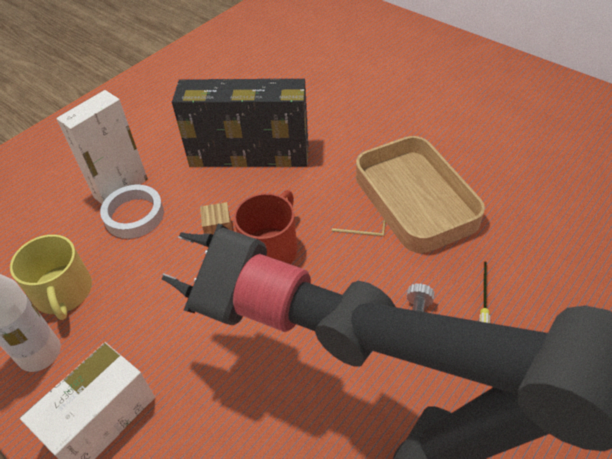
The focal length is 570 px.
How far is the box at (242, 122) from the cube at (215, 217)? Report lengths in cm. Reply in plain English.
It's about 17.1 cm.
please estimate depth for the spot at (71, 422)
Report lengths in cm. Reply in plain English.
About 65.6 cm.
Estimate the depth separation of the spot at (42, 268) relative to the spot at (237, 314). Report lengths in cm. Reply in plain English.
About 22.1 cm.
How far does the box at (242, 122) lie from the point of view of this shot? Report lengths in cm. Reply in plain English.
The depth is 94.4 cm.
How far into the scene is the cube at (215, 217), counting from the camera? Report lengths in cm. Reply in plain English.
Depth: 89.2 cm.
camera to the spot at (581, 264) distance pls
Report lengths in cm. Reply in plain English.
85.8 cm or so.
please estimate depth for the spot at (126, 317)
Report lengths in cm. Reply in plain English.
It's about 83.2 cm away.
